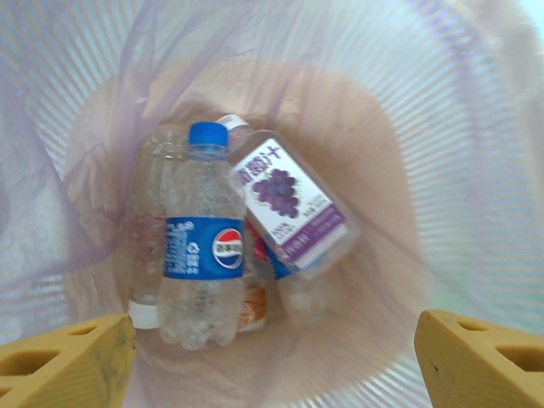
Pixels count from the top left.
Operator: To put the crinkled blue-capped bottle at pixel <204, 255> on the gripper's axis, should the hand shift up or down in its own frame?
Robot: Down.
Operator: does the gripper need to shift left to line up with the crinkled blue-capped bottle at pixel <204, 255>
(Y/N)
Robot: Y.
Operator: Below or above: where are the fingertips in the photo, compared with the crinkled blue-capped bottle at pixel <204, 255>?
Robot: Below.
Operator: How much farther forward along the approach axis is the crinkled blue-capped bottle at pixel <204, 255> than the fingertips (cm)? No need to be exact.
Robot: 11 centimeters.
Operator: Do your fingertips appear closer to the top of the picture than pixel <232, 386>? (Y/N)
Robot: Y.
